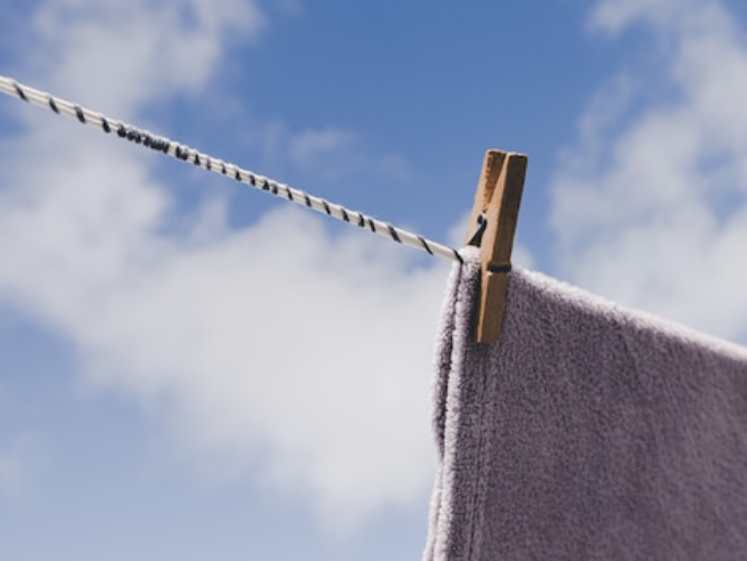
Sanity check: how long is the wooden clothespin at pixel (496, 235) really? about 7 centimetres
